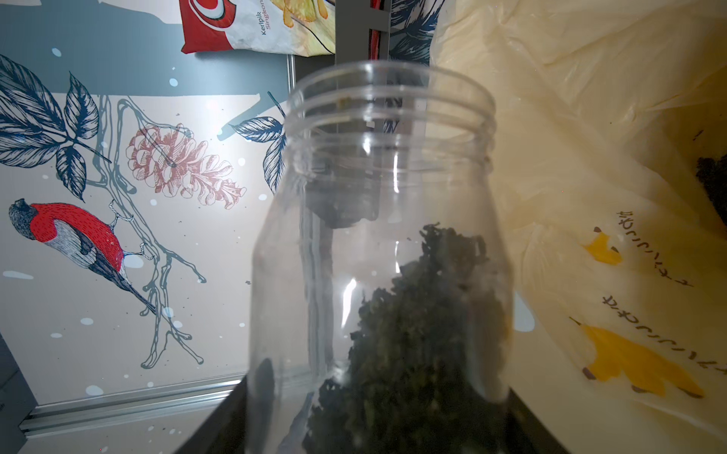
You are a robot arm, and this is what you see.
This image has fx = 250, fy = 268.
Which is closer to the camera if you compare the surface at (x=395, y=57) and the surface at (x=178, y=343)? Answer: The surface at (x=395, y=57)
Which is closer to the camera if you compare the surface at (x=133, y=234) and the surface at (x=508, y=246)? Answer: The surface at (x=508, y=246)
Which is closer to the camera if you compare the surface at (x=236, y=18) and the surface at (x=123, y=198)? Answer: The surface at (x=236, y=18)
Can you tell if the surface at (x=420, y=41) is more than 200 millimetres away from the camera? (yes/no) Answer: Yes
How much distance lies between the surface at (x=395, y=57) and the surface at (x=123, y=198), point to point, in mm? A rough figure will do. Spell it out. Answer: Four hundred eighty-one millimetres
